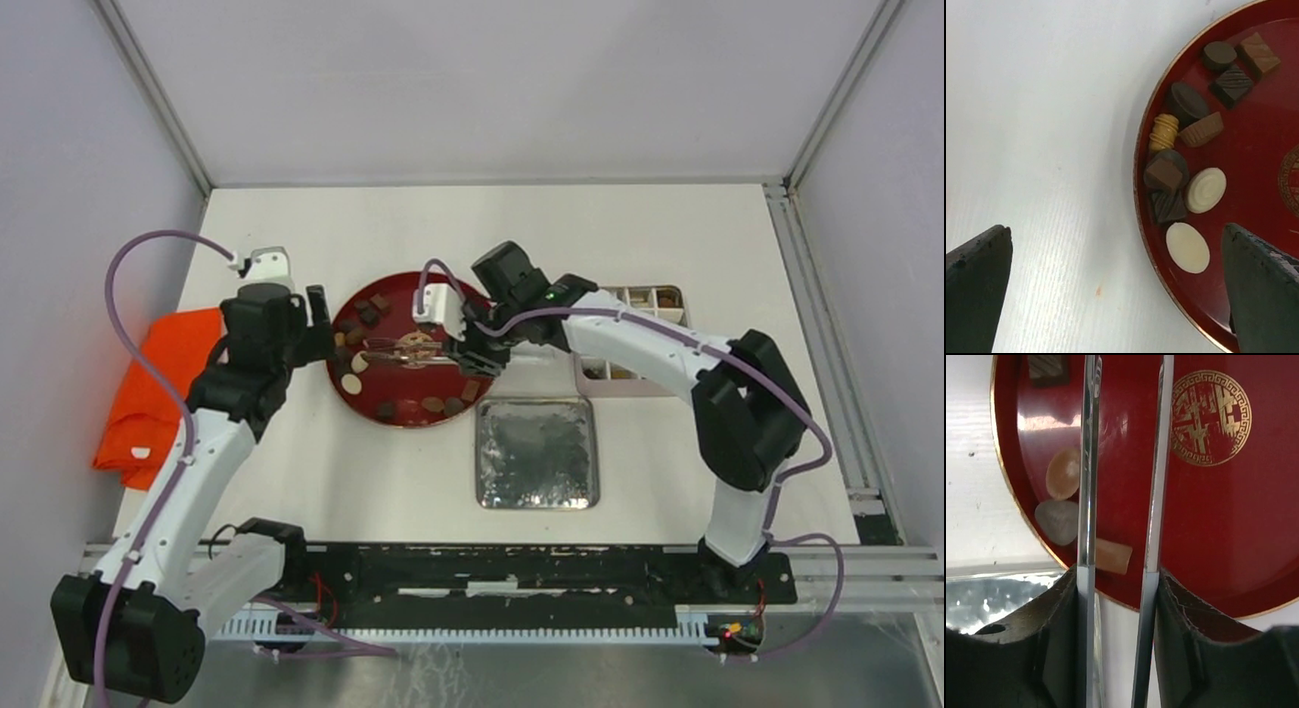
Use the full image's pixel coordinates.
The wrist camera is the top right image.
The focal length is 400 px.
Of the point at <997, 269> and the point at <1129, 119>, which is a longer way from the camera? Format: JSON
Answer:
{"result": "point at <1129, 119>"}
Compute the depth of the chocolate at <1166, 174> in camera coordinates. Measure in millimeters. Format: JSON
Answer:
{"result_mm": 291}
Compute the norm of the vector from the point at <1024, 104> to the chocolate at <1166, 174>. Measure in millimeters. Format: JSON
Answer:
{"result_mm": 133}
